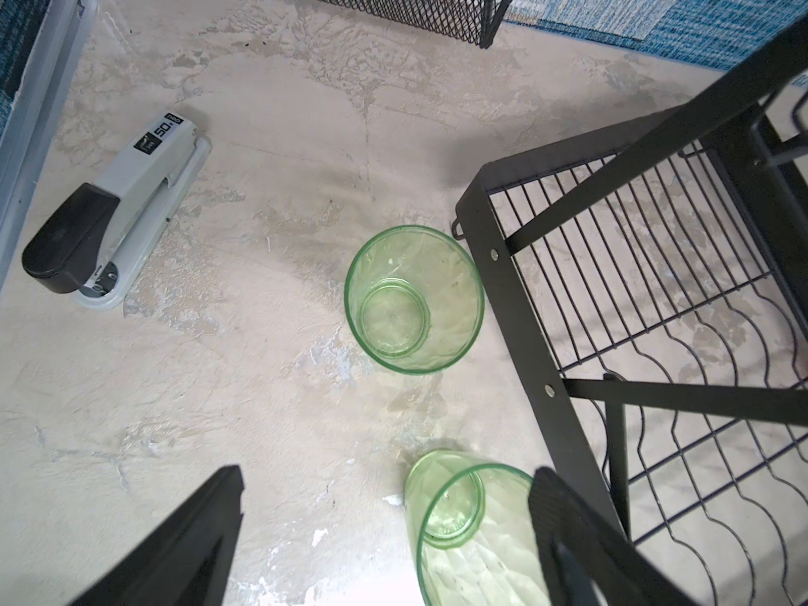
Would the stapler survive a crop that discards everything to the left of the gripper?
no
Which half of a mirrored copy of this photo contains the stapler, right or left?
right
